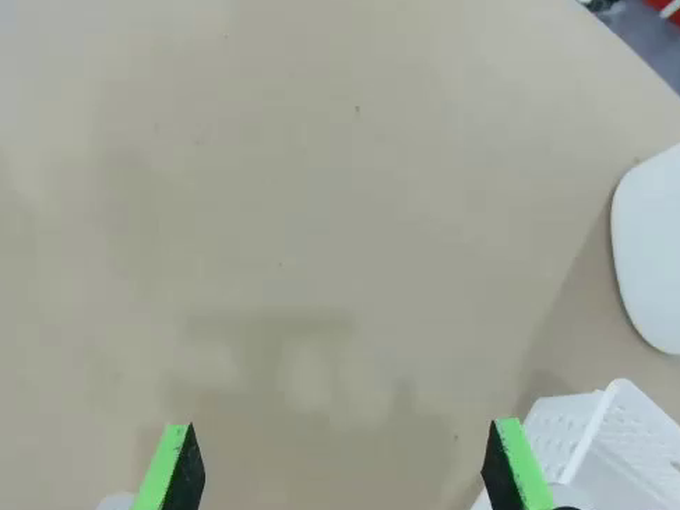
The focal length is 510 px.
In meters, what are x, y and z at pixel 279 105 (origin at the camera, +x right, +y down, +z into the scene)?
(-0.033, -0.082, 0.269)

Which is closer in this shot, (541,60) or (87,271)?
(87,271)

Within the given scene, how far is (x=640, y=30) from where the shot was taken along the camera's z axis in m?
1.58

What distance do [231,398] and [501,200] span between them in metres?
0.18

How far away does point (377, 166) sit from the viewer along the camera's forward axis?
0.27 m

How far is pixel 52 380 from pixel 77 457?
40 millimetres

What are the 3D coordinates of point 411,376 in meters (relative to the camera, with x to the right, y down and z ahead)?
(0.036, 0.062, 0.252)

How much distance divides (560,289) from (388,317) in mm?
107

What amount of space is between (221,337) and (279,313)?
0.03 metres

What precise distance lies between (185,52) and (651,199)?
0.28 meters

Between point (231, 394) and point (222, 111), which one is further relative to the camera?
point (222, 111)

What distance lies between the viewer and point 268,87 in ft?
0.88

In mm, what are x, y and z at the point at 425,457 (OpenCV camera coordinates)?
(44, 104, 245)

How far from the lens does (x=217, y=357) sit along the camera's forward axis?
0.779 ft

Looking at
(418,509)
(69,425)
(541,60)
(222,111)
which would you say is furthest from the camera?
(541,60)

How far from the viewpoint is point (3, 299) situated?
22.3 cm

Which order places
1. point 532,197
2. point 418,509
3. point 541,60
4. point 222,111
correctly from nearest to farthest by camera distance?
point 418,509
point 222,111
point 532,197
point 541,60

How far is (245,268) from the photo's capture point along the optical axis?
0.814ft

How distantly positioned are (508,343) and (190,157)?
198 mm

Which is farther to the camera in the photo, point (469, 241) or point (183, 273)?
point (469, 241)

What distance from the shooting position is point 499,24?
309mm

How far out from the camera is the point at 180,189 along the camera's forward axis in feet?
0.82

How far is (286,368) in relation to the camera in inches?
9.53
